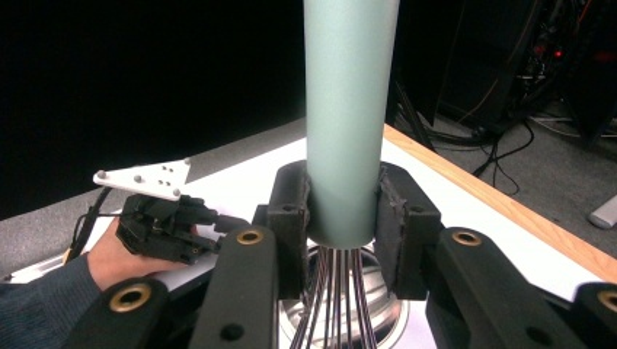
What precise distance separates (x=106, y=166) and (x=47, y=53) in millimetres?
436

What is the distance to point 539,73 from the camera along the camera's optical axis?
5.008ft

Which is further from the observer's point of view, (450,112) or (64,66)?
(450,112)

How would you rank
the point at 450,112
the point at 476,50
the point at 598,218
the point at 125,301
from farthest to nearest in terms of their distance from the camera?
the point at 450,112 → the point at 476,50 → the point at 598,218 → the point at 125,301

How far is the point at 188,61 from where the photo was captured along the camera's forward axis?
3.791 feet

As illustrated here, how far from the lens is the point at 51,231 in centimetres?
126.8

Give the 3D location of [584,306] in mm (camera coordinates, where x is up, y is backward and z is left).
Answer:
(-24, -56, -49)

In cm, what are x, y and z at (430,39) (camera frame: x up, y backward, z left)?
(56.1, -131.6, -51.0)

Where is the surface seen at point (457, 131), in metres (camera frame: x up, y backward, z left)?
(0.223, -1.649, -0.782)

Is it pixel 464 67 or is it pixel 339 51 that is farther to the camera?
pixel 464 67

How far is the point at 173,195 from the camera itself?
0.305 m

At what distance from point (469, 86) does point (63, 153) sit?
170.2cm

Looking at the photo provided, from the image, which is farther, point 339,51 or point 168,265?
point 168,265

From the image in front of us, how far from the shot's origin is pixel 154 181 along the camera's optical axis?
11.99 inches

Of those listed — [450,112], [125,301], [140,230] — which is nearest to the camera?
[125,301]

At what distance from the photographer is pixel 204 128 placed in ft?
4.394

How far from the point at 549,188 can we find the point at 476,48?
0.674 meters

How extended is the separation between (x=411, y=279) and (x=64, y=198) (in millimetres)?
1482

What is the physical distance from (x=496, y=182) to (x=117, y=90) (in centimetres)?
154.4

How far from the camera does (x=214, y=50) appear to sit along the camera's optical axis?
1183 mm

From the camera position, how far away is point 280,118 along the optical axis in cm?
152.6

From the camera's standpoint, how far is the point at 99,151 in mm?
1169

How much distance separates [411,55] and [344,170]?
5.017 ft
